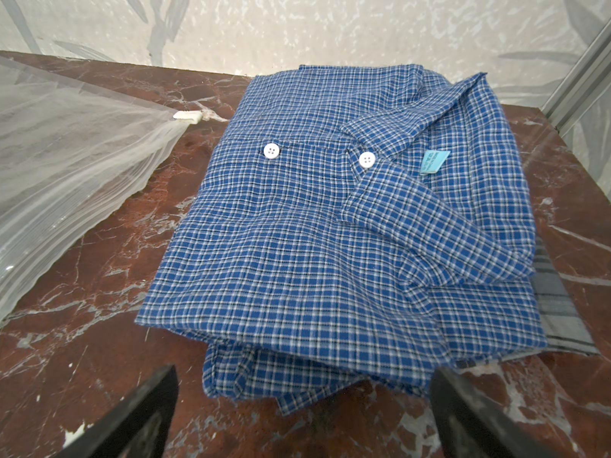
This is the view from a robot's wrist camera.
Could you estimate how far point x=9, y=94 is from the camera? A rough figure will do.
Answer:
Point x=9, y=94 sits about 32 centimetres away.
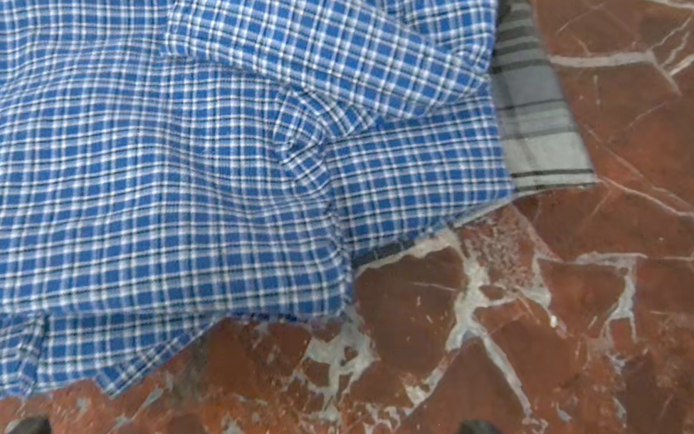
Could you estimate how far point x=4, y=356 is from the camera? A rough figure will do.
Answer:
Point x=4, y=356 sits about 13 centimetres away.
